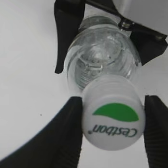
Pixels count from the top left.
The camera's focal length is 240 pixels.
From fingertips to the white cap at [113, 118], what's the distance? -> 13 mm from the fingertips.
